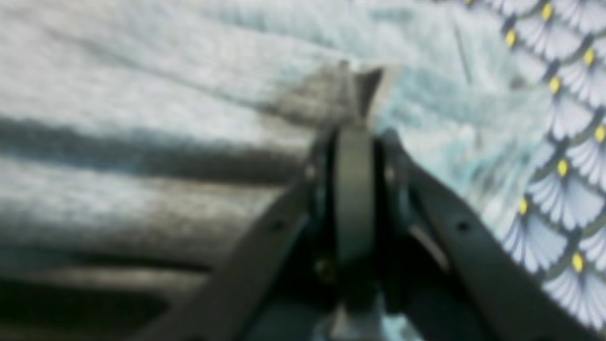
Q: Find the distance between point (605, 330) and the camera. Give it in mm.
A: 146mm
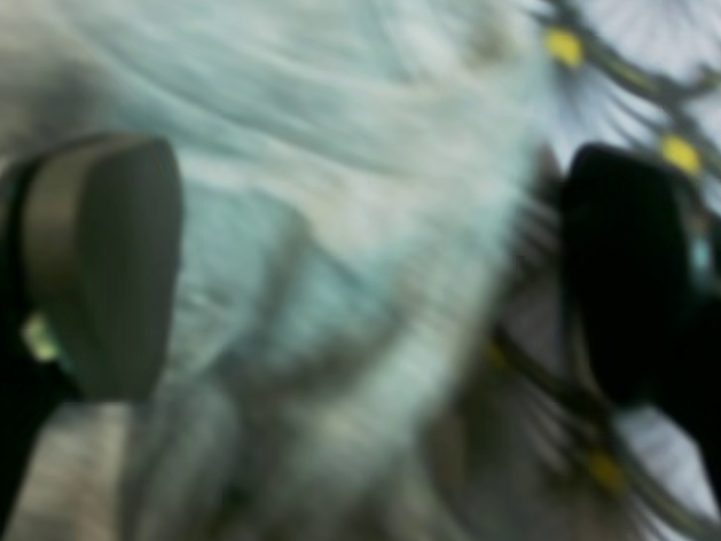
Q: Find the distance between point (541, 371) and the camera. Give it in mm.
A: 119mm
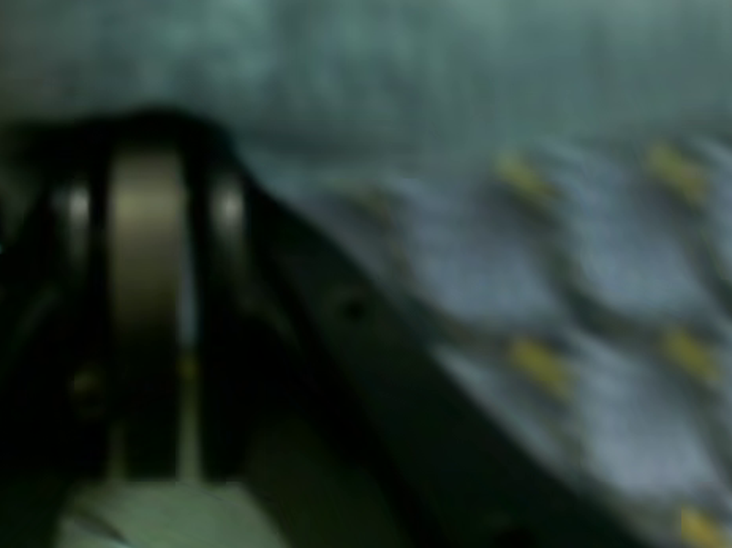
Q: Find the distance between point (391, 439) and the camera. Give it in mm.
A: 68mm
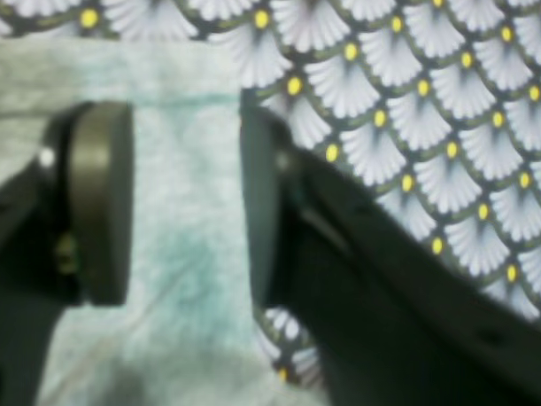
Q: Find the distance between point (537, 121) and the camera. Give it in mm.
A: 229mm
